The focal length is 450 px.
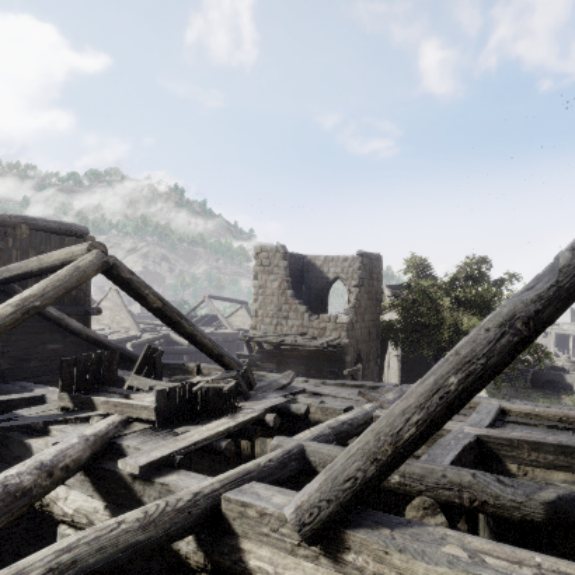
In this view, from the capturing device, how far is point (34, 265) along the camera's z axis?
1098 centimetres

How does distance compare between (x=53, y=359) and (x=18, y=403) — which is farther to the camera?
(x=53, y=359)

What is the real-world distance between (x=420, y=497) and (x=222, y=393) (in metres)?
3.67

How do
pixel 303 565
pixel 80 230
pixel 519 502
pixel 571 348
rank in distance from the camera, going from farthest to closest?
pixel 571 348 → pixel 80 230 → pixel 519 502 → pixel 303 565

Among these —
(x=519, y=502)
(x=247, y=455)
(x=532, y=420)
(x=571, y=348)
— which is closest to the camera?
(x=519, y=502)

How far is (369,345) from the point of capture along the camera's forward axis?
27.0 meters

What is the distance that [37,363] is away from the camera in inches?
516

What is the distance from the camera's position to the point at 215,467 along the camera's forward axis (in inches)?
551

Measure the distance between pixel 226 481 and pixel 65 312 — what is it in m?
13.2

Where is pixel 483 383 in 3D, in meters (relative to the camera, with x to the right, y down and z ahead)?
(1.85, 0.90, 4.04)

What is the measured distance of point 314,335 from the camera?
2458cm

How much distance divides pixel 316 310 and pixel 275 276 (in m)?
5.93

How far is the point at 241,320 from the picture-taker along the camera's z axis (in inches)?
1884

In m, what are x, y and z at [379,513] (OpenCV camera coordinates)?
(0.91, 2.19, 4.31)

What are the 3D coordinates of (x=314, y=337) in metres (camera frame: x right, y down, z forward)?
(1.62, 2.72, 24.50)

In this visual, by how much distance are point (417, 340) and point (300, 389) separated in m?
20.3

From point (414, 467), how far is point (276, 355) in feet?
61.9

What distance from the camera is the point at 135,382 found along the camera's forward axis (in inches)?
374

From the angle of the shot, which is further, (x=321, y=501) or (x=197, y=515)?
(x=197, y=515)

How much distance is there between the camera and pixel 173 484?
534cm

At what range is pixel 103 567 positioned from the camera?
3914 mm

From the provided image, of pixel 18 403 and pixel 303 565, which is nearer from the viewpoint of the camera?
pixel 303 565

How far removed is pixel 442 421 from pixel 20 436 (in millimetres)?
6330
